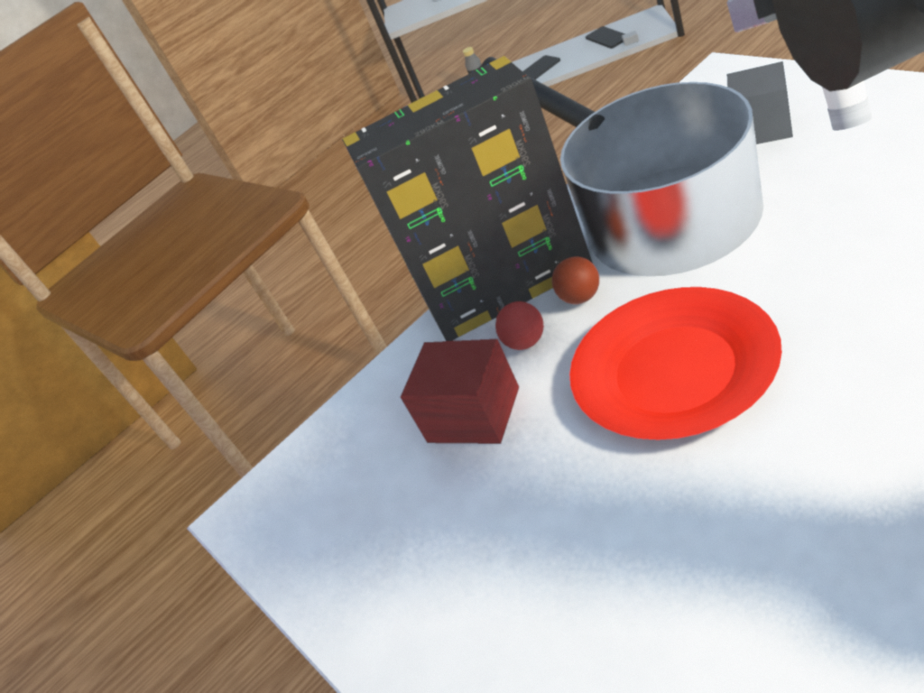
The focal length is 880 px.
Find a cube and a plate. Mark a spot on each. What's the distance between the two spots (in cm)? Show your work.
Cube: at (765, 100), depth ≈ 84.0 cm
Plate: at (676, 363), depth ≈ 69.9 cm
Difference across the image ≈ 27.7 cm
Depth difference = 84.0 − 69.9 = 14.1 cm
Total distance = √(difference across the image² + depth difference²) = √(27.7² + 14.1²) = 31.1 cm
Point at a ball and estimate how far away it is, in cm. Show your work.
Pixel: (576, 281)
Edge pixels: (552, 280), (598, 280)
Apparent size = 598 − 552 = 46 px
Physical size ≈ 4.0 cm
Distance = focal length × physical size ÷ apparent size = 880 × 4.0 ÷ 46 = 76.5 cm
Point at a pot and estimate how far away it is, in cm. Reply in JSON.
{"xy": [659, 155], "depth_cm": 88.2}
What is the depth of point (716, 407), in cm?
64.5
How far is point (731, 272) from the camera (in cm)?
75.7
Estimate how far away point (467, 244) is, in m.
0.769
